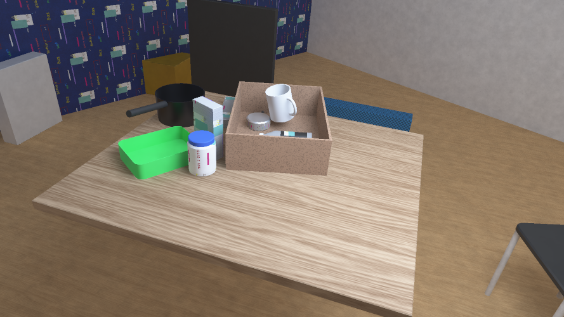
From the viewpoint of this photo, the tray @ (x=154, y=151) is 4.1 ft away.
The tray @ (x=154, y=151) and the pot @ (x=172, y=109) sit about 0.6 ft from each other.
Relative to the box @ (x=209, y=120), the mug @ (x=280, y=104) is further back by 0.6 ft.
The photo places the pot @ (x=172, y=109) at a depth of 4.5 ft.
The segment joining the box @ (x=209, y=120) and the mug @ (x=280, y=104) has a length of 0.9 ft.
The range from the camera to the surface at (x=449, y=297) is 6.7 ft.
